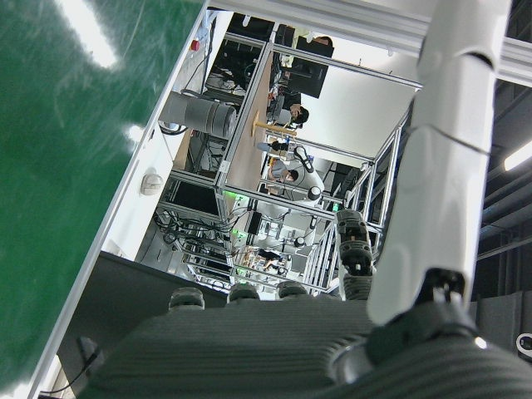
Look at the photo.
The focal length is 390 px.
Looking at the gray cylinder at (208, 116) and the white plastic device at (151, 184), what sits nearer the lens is the gray cylinder.
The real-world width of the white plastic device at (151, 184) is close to 6.3 centimetres.
